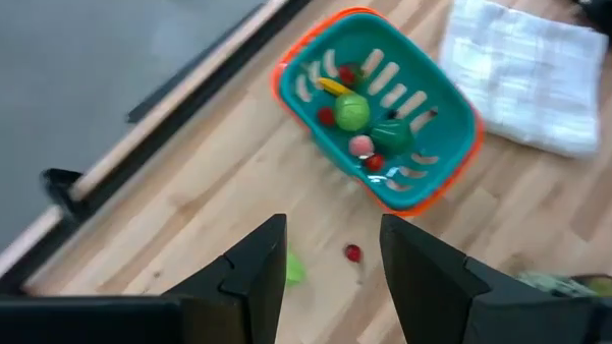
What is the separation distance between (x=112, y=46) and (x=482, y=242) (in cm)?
156.0

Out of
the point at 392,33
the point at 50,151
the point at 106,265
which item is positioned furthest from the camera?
the point at 50,151

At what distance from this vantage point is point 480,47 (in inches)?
19.00

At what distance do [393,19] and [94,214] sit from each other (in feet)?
1.651

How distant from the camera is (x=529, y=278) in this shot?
42.9 centimetres

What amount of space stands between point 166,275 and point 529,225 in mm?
513

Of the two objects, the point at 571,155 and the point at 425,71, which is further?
the point at 571,155

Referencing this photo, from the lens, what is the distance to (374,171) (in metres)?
0.455

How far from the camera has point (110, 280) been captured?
422mm

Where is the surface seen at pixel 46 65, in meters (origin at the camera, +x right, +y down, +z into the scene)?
(-1.072, -0.439, 1.361)

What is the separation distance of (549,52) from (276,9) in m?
0.413

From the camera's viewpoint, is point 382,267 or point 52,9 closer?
point 382,267

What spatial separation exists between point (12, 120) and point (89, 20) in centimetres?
51.2

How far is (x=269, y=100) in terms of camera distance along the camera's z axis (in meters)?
0.464

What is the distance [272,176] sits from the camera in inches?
17.75

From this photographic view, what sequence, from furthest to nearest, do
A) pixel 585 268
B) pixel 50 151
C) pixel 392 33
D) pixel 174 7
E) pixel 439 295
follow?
1. pixel 174 7
2. pixel 50 151
3. pixel 585 268
4. pixel 392 33
5. pixel 439 295

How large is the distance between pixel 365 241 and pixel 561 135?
0.327 m

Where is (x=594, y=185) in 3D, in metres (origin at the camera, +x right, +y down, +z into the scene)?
(0.438, 0.021, 0.491)

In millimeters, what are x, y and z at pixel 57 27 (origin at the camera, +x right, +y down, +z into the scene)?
(-1047, -607, 1389)

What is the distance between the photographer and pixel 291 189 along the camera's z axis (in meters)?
0.450

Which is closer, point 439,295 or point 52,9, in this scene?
point 439,295

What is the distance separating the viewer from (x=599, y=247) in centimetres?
47.7

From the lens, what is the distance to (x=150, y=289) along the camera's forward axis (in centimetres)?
42.1
